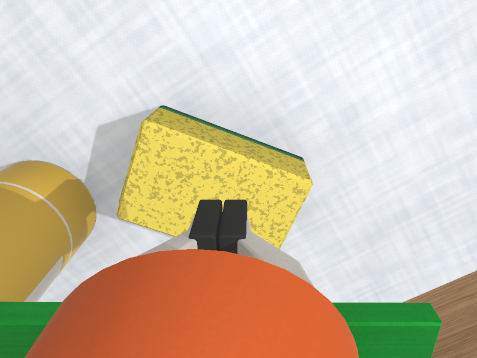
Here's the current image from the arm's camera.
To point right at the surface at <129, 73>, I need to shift 6 cm left and 4 cm up.
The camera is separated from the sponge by 17 cm.
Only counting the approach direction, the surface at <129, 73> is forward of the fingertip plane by 10 cm.
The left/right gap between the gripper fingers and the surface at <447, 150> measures 13 cm right.
